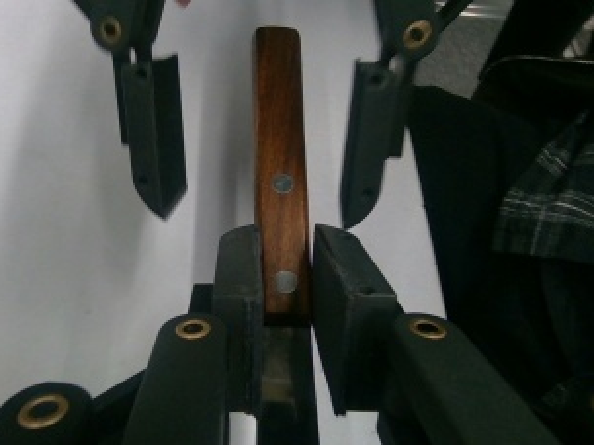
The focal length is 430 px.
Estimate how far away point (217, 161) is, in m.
0.180
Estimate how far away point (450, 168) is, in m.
0.271
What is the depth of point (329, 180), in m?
0.179
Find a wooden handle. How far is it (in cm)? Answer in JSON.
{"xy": [282, 219], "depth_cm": 9.6}
